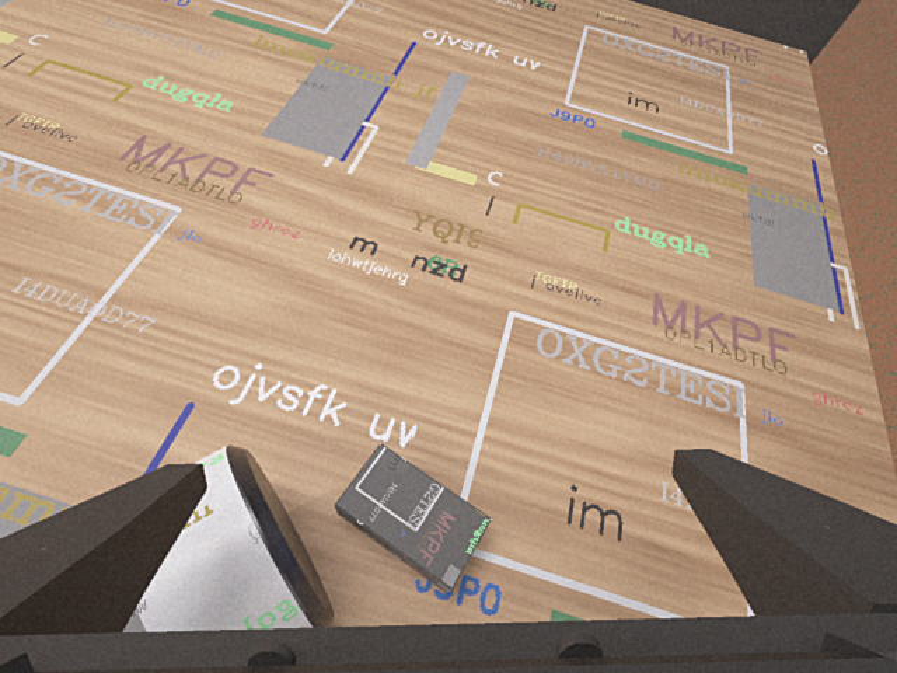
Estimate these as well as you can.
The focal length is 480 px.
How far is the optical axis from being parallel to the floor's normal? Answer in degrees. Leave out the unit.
31

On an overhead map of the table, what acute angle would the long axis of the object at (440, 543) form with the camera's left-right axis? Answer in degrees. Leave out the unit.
32

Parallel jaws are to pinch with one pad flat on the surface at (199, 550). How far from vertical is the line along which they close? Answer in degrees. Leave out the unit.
3

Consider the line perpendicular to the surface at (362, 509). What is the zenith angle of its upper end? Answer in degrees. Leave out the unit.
0

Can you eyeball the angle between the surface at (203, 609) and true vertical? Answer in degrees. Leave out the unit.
70

